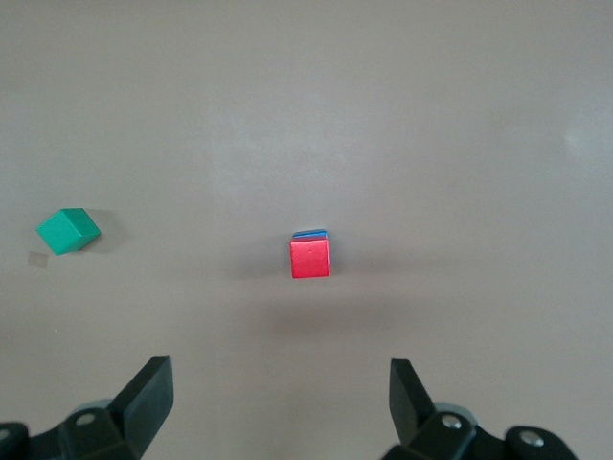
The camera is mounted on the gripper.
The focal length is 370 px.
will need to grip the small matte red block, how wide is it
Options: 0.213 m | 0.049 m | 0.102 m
0.049 m
